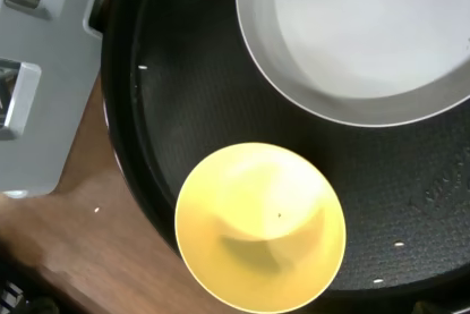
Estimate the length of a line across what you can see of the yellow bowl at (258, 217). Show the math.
Actual size: about 11.9 cm
Opposite edges: (260, 143), (260, 313)
Size in the image = 313 - 143 = 170 px
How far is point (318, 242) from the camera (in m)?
0.272
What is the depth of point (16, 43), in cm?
24.6
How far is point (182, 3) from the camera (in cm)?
28.9
